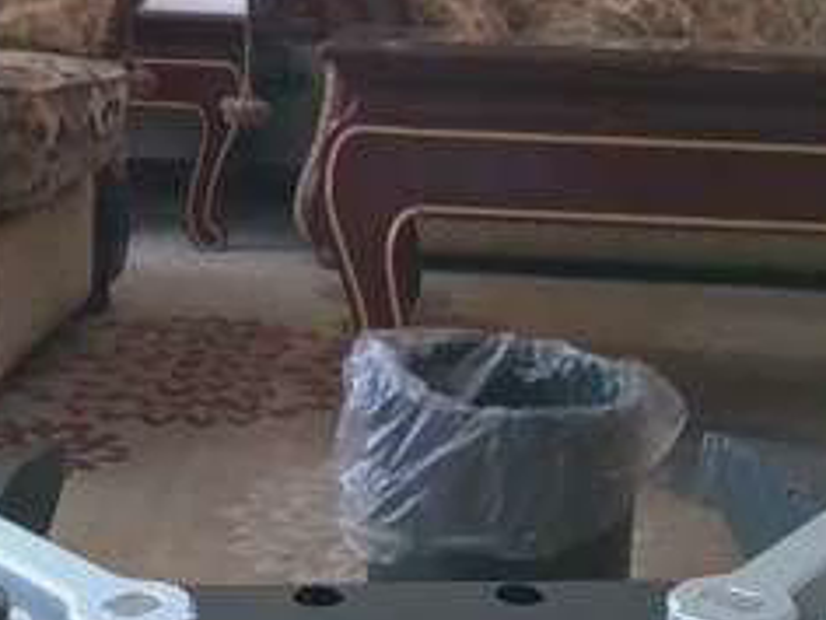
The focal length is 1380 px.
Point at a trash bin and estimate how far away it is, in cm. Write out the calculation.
Location: (495, 453)
Edge pixels: (337, 450), (655, 462)
Span in pixels = √((655 − 337)² + (462 − 450)²) = 318 px
Real span ≈ 24.3 cm
Distance = focal length × real span ÷ span in pixels = 1380 × 24.3 ÷ 318 = 105.5 cm
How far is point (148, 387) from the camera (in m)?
1.95
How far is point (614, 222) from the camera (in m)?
1.63
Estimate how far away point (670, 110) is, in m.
1.61
